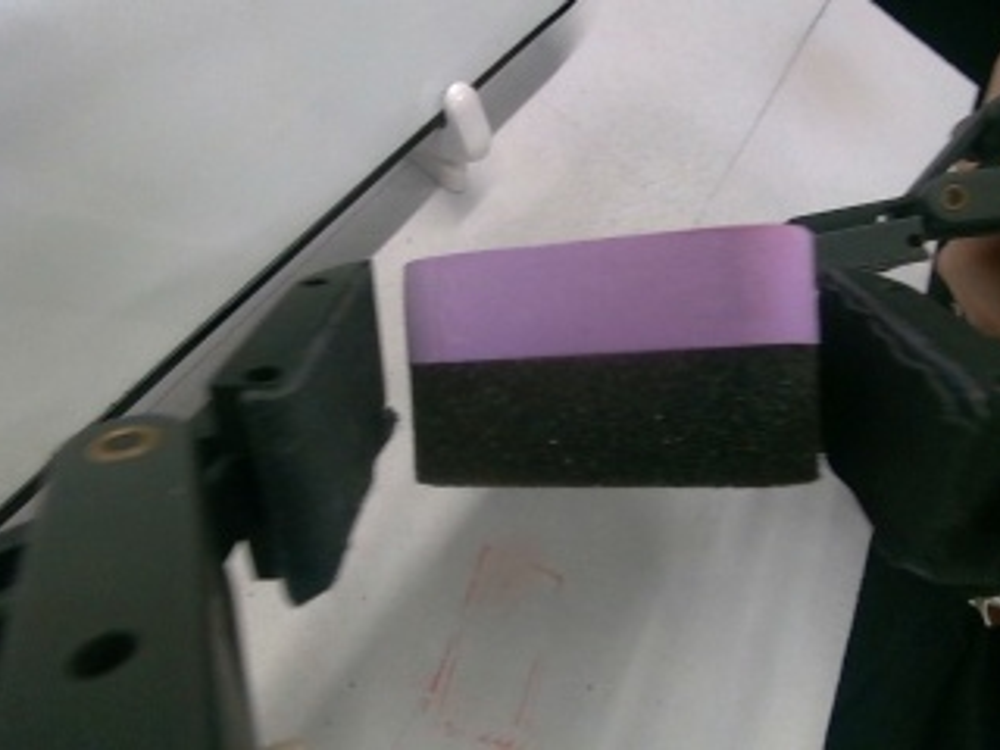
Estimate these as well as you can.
If this photo were printed and then turned round through a half circle, which side would the purple eraser be on, right or left?
left
In photo terms, if a rope tied to the purple eraser is pulled rightwards, does the purple eraser move away from the centre or toward the centre?
away from the centre
